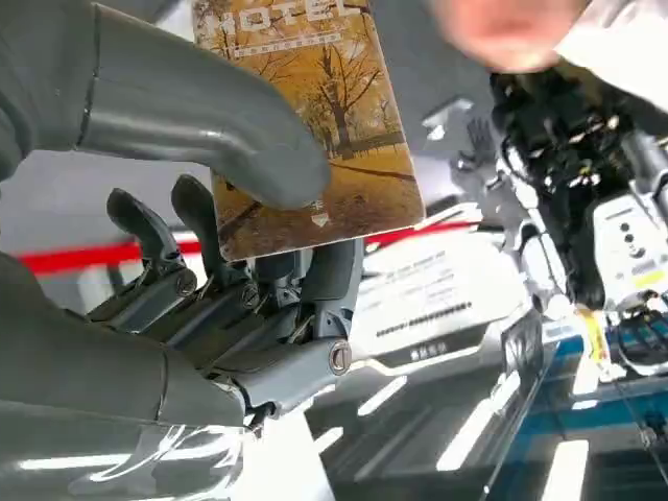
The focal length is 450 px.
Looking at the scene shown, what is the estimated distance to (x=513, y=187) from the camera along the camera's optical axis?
1778mm

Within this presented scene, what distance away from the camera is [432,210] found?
7514 millimetres

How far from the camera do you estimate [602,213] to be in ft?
5.43

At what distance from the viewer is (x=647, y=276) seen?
1.62 metres

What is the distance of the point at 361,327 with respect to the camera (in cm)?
838.4

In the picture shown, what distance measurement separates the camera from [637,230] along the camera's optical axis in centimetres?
163.6

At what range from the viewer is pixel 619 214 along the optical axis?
5.408 ft

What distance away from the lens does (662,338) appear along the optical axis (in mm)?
1708

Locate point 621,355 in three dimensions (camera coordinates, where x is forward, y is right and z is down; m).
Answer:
(1.751, 1.085, 0.398)

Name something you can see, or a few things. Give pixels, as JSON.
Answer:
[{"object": "hotel key card", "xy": [316, 116]}]
